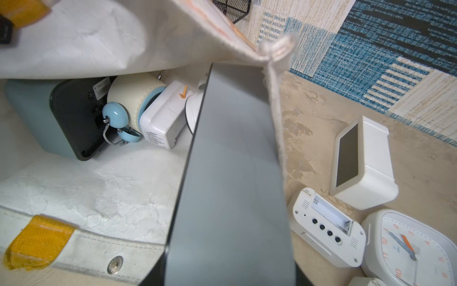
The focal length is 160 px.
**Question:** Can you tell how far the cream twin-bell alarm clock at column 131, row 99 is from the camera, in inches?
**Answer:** Approximately 8.6 in.

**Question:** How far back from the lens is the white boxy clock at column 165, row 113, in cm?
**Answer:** Approximately 22.9 cm.

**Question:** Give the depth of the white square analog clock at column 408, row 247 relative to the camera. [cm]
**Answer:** Approximately 19.7 cm.

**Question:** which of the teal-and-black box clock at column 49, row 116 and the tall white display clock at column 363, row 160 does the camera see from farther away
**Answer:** The tall white display clock.

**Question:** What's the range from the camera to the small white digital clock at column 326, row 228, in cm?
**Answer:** Approximately 20.3 cm.

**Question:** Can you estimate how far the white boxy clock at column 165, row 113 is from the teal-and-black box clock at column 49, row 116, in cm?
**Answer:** Approximately 11.4 cm.

